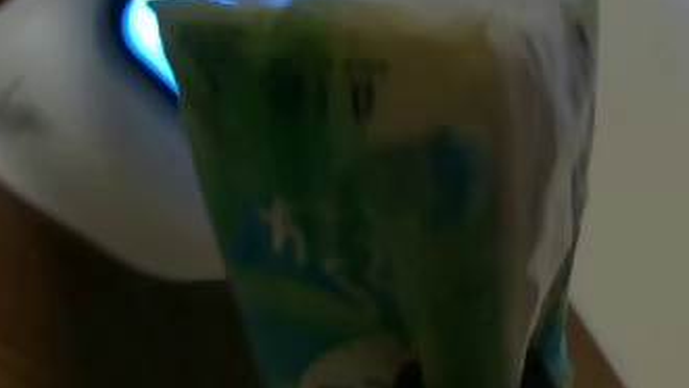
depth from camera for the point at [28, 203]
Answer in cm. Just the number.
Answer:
20.1
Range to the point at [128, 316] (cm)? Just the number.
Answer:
22.2
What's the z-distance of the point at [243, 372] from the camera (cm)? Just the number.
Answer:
25.1
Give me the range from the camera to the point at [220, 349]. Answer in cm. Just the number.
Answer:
24.4
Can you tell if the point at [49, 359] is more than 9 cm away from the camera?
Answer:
yep
